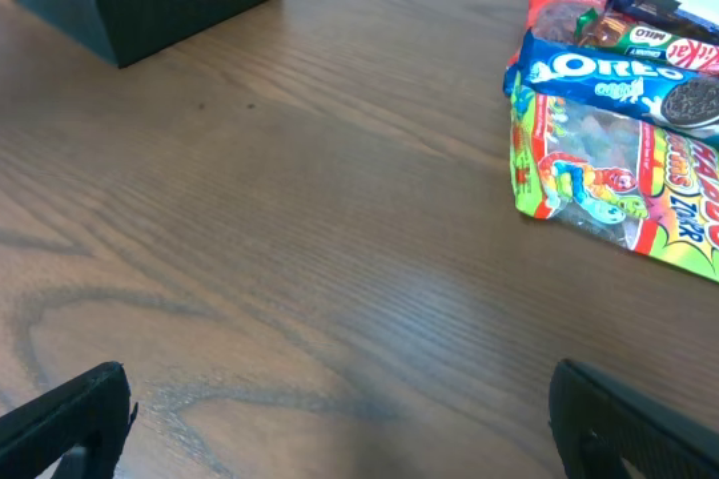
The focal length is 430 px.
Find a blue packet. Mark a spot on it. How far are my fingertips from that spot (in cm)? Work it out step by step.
Where the fingertips would meet: pixel (332, 396), depth ≈ 9.5 cm
Blue packet: pixel (690, 104), depth ≈ 30.0 cm
Forward = object depth − fingertip depth = 30.0 − 9.5 = 20.5 cm
Right of the fingertips ≈ 25.1 cm
Down from the fingertips ≈ -12.8 cm
Straight-line distance = √(forward² + right² + down²) = √(20.5² + 25.1² + (-12.8)²) = 34.8 cm
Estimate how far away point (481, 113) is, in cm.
34.3
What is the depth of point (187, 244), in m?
0.254
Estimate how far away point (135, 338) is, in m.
0.218
